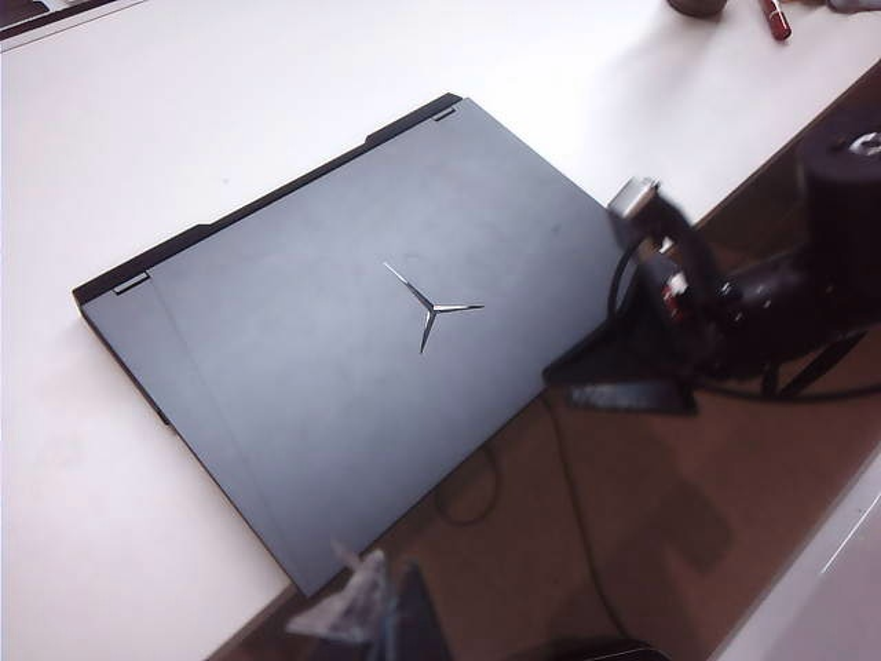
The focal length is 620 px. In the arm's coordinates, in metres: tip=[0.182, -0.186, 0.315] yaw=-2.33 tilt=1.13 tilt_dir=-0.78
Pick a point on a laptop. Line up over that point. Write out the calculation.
Laptop: at (335, 340)
Where the gripper would land: below the picture
Gap right in the picture ≈ -0.061 m
Gap up in the picture ≈ 0.221 m
Picture right, in the arm's axes = (cos(yaw), sin(yaw)) = (cos(-2.33), sin(-2.33)) = (-0.688, -0.725)
Picture up, in the arm's axes = (-sin(yaw), cos(yaw)) = (0.725, -0.688)
Move = gap right · picture right + gap up · picture up = -0.061 · (-0.688, -0.725) + 0.221 · (0.725, -0.688) = (0.202, -0.108) m
Target = tip + move = (0.182, -0.186) + (0.202, -0.108) = (0.384, -0.294) m
Length of the move = √(0.202² + (-0.108)²) = 0.229 m
Lined up before the move (within 0.02 m)? 0.229 ≥ 0.02, so no
